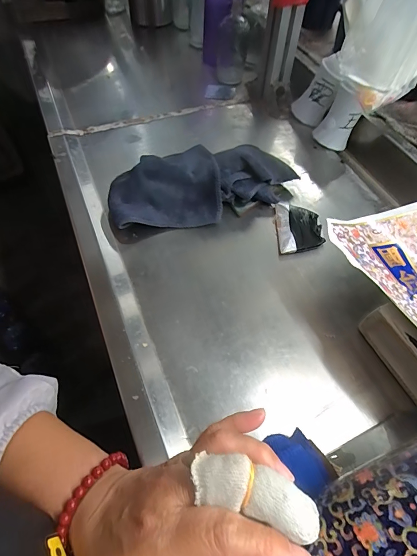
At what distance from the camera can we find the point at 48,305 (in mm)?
1017

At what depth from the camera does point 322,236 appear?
418mm

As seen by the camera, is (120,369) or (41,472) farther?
(120,369)

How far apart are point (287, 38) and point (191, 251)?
1.309 feet

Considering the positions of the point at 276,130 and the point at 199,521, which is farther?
the point at 276,130

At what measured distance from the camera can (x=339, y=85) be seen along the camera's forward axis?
49.7 centimetres

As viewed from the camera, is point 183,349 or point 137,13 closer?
point 183,349

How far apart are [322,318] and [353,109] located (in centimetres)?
34.5

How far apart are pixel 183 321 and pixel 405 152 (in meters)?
0.416

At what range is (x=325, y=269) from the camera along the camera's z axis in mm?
398

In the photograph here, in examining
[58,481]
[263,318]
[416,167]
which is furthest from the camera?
[416,167]

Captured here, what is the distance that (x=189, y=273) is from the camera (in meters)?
0.382

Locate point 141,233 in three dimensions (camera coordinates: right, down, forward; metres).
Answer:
(-0.087, -0.058, 0.415)

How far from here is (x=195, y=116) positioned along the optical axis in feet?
1.948

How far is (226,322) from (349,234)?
155 millimetres

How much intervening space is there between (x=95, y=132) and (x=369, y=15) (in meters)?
0.414

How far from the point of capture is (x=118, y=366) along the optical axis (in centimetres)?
31.6

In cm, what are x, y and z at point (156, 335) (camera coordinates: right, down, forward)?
(-5.6, 6.1, 34.3)

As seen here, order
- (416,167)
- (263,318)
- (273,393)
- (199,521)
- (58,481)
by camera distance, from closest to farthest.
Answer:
1. (199,521)
2. (58,481)
3. (273,393)
4. (263,318)
5. (416,167)

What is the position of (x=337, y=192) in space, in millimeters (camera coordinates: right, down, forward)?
(194, -129, 486)

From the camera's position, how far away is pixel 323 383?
1.062ft

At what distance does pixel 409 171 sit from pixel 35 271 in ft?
3.551

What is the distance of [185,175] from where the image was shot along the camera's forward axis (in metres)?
0.417
